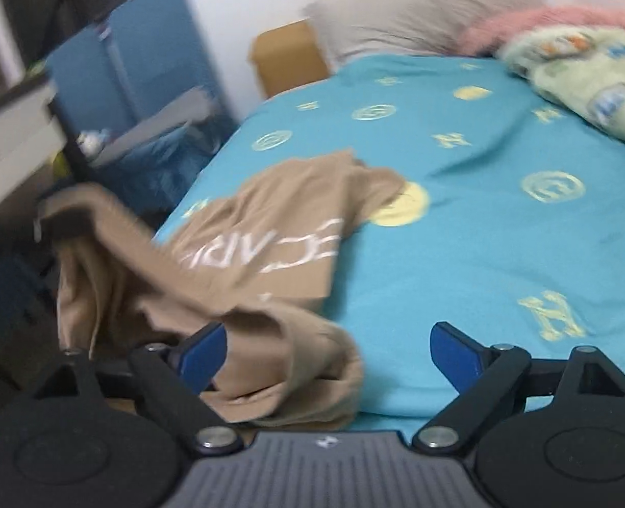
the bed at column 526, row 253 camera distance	32.4 cm
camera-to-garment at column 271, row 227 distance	39.4 cm
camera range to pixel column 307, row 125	71.0 cm
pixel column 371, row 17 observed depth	86.7 cm
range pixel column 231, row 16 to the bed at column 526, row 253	123.5 cm
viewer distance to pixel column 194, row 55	118.0 cm
